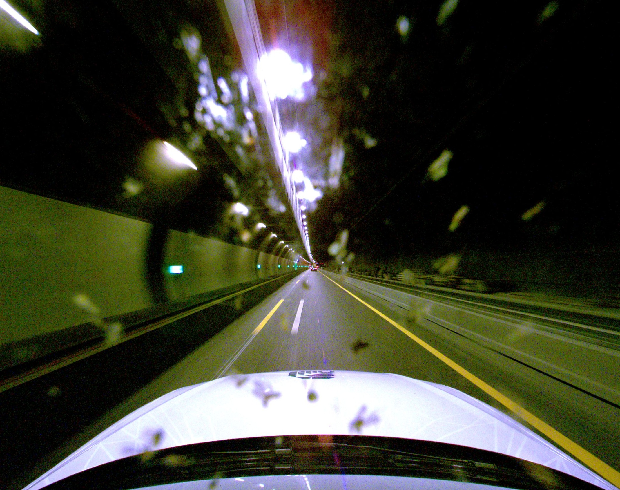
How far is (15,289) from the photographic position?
5.65 meters

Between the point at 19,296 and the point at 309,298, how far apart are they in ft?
30.7

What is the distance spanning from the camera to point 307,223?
40.9 meters

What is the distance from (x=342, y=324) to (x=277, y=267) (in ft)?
139

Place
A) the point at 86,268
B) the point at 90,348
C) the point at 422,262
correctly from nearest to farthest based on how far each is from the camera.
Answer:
the point at 90,348
the point at 86,268
the point at 422,262

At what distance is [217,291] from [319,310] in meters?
8.13

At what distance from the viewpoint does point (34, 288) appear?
6.06 m

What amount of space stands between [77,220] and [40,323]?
8.51ft

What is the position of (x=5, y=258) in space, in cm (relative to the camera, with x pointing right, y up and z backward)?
(-605, -28, -553)

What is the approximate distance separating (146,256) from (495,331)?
10.8 m

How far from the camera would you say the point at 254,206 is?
1957 centimetres

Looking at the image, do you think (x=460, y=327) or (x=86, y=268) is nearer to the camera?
(x=460, y=327)

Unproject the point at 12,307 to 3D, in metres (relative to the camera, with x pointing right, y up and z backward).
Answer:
(-5.97, -1.25, -5.53)

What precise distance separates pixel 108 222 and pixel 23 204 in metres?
2.39

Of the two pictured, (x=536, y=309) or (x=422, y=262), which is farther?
(x=422, y=262)

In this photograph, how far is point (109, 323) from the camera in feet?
23.0

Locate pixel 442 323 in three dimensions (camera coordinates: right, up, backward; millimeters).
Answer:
(3272, -1909, -6845)

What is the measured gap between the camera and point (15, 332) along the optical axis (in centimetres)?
541

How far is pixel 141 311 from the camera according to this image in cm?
892

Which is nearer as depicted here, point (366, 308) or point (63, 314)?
point (63, 314)

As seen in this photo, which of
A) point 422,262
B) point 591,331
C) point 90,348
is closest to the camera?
point 90,348

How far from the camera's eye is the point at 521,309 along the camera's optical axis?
9.77 meters

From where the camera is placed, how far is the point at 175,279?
12.4 metres
